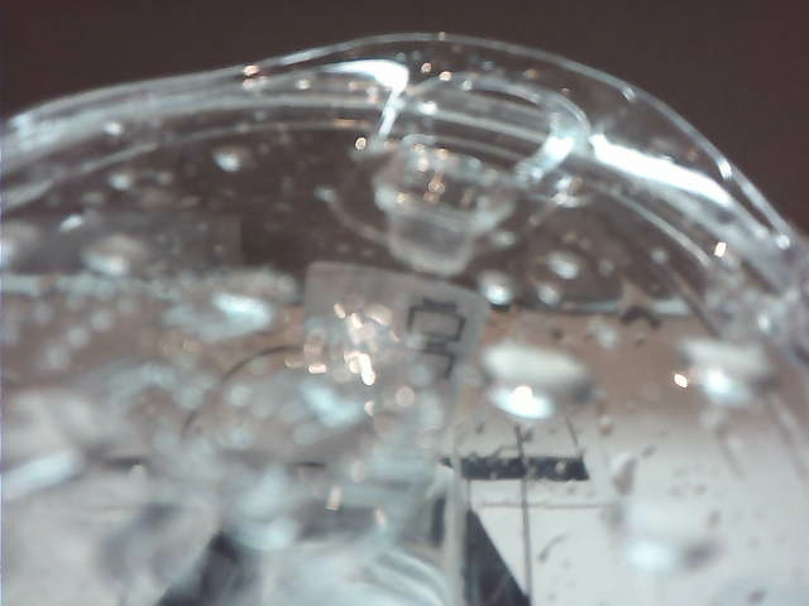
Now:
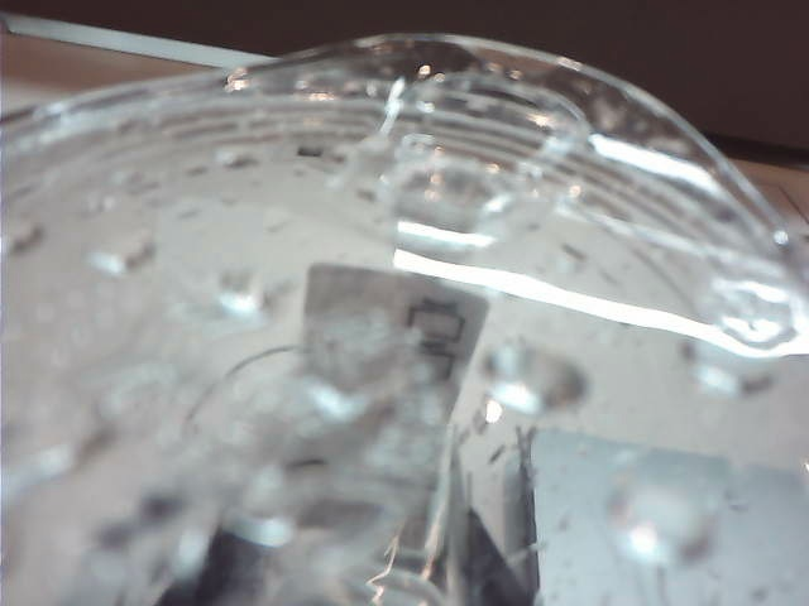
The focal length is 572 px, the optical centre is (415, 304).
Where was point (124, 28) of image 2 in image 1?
out of view
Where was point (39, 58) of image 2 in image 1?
out of view
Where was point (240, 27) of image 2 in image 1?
out of view
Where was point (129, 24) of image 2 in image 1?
out of view
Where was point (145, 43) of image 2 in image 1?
out of view
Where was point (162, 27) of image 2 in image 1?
out of view
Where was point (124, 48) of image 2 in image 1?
out of view
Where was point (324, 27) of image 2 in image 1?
out of view
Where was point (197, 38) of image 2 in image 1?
out of view
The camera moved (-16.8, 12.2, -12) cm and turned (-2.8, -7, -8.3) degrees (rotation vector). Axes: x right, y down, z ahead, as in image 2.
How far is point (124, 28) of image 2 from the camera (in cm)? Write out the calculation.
Same point in image 1: out of view, so can't triangulate
Depth by eye ≈ 49.6 cm
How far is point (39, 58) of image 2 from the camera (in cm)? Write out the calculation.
Same point in image 1: out of view, so can't triangulate
Depth by eye ≈ 49.9 cm
